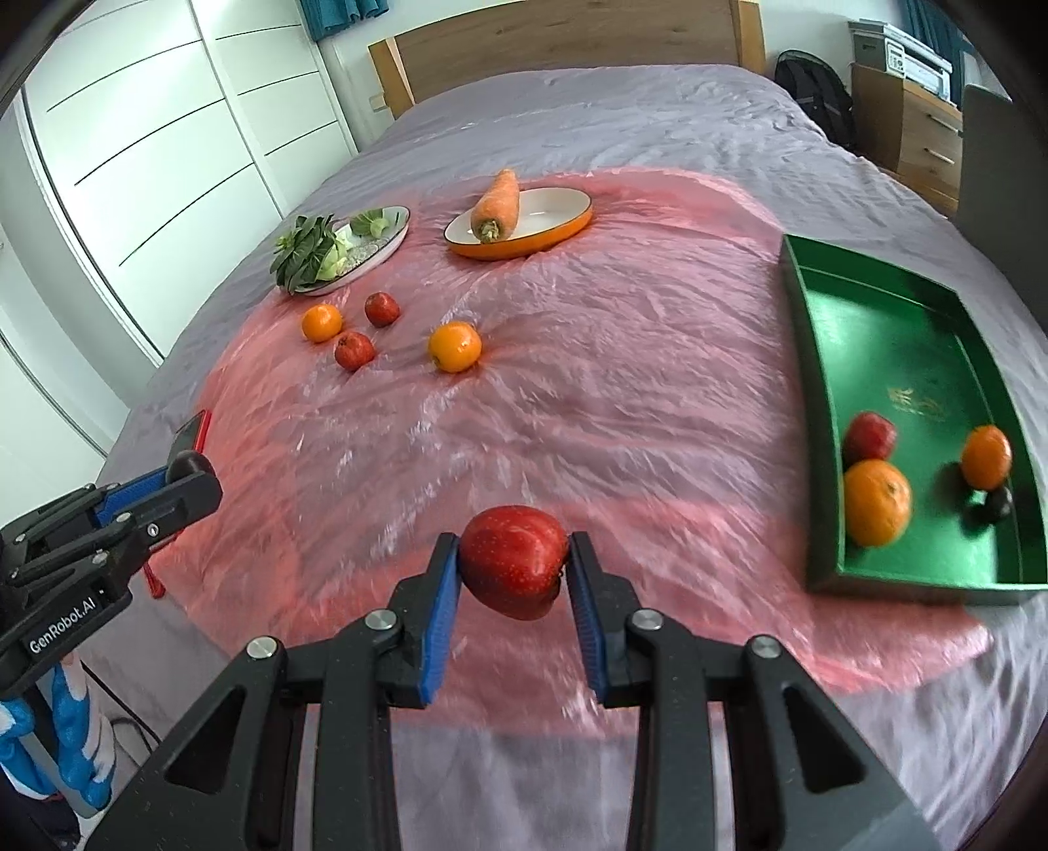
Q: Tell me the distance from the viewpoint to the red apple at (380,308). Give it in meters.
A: 0.338
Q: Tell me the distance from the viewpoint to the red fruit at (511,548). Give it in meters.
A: 0.101
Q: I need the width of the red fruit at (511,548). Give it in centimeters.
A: 2.8
